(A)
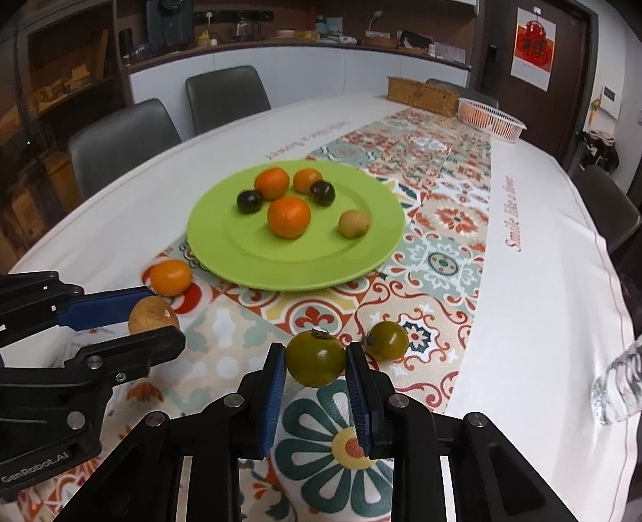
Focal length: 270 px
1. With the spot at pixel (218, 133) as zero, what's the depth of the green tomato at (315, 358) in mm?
-425
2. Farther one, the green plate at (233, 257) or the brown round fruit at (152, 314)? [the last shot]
green plate
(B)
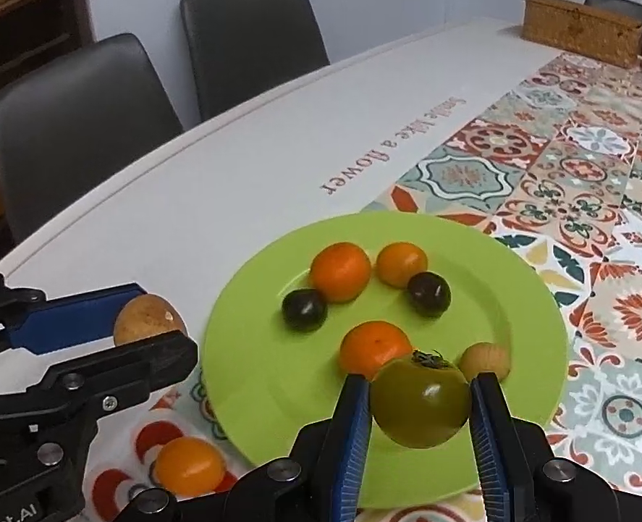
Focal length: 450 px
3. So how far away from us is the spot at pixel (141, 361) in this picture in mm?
133
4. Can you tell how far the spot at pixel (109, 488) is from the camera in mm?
220
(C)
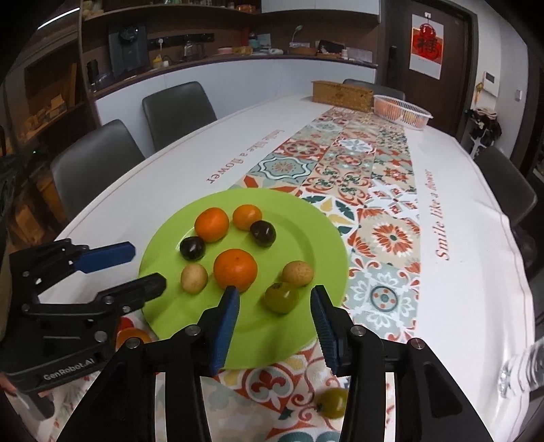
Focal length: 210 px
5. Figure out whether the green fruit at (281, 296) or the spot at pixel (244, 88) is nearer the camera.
green fruit at (281, 296)
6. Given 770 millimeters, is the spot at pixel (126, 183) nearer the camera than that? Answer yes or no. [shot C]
yes
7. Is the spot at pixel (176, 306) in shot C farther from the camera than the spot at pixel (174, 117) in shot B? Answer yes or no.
no
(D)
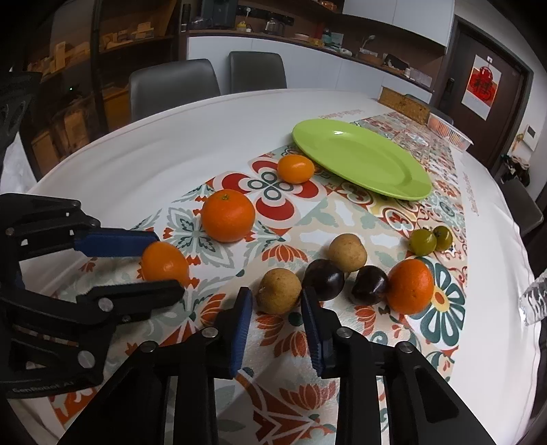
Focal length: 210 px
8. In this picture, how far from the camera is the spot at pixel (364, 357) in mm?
61
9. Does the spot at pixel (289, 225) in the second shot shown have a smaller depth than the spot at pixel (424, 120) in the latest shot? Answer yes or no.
yes
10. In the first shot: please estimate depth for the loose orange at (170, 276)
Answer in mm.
193
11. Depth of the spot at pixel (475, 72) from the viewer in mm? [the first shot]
1350
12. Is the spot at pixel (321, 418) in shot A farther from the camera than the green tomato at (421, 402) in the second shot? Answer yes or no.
yes
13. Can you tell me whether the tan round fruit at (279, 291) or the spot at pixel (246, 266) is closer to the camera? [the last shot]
tan round fruit at (279, 291)
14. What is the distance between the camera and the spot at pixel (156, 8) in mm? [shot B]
871
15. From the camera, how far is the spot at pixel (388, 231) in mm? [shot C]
250
